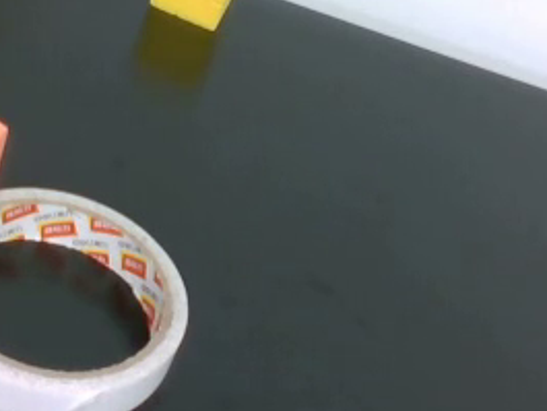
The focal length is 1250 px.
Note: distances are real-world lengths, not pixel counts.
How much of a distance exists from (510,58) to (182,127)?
0.767 ft

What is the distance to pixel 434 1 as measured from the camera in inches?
27.11

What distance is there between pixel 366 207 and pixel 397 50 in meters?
0.139

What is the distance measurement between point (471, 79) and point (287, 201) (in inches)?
6.90

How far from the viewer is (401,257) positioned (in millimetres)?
539

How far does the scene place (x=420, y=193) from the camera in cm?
57.8

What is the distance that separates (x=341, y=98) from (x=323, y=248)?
115 mm

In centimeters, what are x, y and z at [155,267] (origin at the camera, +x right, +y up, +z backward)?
(-4.3, -2.3, -45.6)

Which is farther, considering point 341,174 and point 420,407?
point 341,174

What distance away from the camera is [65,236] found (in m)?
0.467

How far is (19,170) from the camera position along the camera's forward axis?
49.5cm

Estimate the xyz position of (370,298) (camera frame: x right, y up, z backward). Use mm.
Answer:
(39, -38, -511)

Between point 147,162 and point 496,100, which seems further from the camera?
point 496,100

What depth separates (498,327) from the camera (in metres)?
0.526

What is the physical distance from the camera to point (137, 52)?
0.582 metres

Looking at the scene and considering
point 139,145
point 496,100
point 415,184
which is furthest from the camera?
point 496,100

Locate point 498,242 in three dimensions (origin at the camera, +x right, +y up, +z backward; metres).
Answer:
(0.102, -0.017, -0.571)

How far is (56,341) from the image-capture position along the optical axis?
17.11 inches

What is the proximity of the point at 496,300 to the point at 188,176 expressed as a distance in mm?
142

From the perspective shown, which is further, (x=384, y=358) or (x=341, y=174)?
(x=341, y=174)

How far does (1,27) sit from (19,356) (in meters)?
0.193

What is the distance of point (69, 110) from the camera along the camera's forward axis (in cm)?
53.4

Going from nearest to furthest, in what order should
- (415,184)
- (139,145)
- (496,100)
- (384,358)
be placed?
(384,358) → (139,145) → (415,184) → (496,100)
